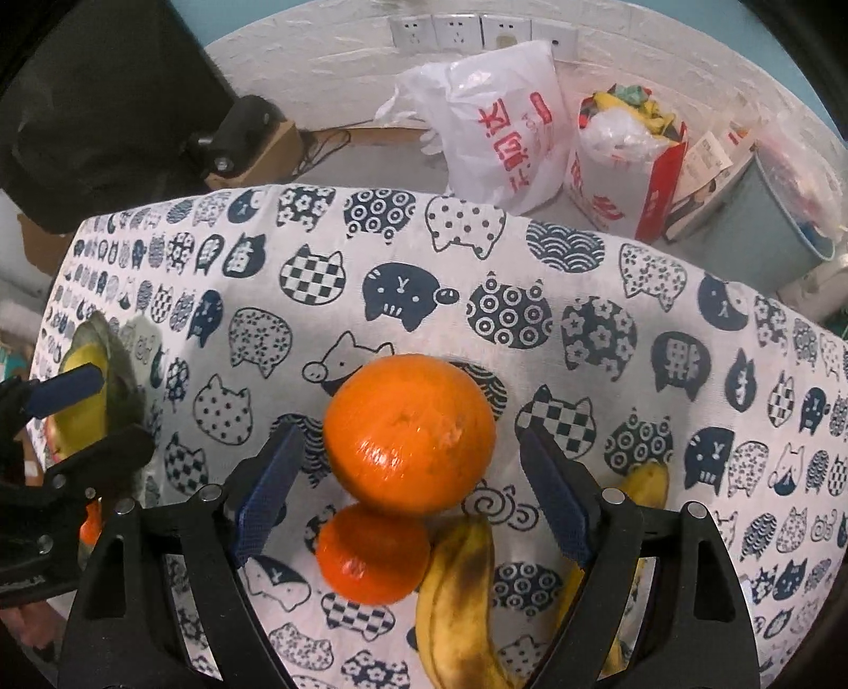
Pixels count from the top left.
- breadth of the large orange: 0.06 m
- the large orange vs the cat-print tablecloth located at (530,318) nearer: the large orange
- range to the red-and-white bag: 0.33 m
